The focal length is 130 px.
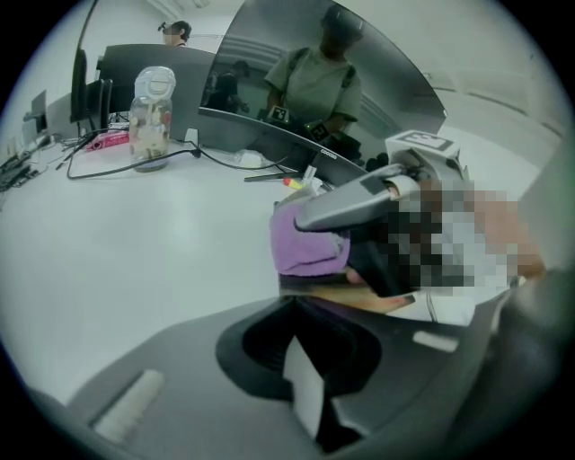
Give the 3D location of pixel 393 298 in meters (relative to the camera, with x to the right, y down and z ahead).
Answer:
(0.150, 0.102, 0.159)

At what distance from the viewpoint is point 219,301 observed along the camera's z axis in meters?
0.094

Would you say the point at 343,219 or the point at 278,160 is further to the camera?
the point at 278,160

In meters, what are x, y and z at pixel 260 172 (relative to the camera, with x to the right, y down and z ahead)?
(-0.079, -0.147, 0.332)

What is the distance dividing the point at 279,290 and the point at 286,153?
14.18 inches

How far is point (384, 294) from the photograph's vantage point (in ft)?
0.343

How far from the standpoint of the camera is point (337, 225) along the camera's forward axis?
10.1 cm

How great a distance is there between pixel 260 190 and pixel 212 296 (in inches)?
8.18

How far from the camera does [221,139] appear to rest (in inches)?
13.04

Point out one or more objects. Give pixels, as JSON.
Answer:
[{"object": "glass jar", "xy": [150, 111]}]

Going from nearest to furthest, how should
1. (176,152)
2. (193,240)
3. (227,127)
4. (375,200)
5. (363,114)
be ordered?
(375,200) < (193,240) < (176,152) < (227,127) < (363,114)

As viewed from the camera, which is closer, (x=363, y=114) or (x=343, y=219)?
(x=343, y=219)

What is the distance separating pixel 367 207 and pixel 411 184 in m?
0.046

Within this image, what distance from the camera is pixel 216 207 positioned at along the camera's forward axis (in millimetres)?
174

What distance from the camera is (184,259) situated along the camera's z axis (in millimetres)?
106

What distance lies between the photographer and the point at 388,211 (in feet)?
0.284

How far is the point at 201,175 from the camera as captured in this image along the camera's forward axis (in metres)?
0.224

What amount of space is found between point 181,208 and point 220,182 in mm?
101
